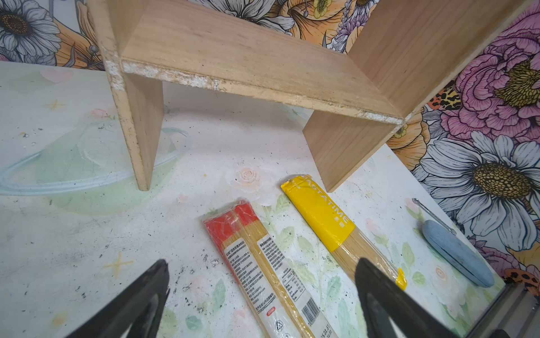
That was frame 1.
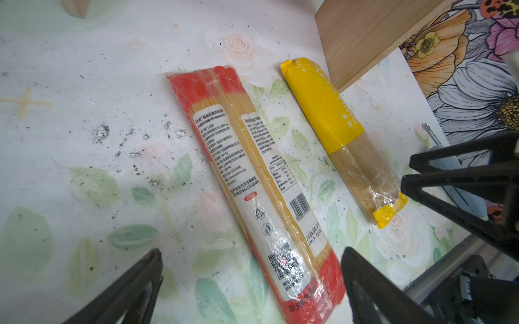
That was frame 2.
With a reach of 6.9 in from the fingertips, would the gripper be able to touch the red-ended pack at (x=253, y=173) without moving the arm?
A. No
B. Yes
B
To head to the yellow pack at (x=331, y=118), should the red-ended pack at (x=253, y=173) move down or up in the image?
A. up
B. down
A
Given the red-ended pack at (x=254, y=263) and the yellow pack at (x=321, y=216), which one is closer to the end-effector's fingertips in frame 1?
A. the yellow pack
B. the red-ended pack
B
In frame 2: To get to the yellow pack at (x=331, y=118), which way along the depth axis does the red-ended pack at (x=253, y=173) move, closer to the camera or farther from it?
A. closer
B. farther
B
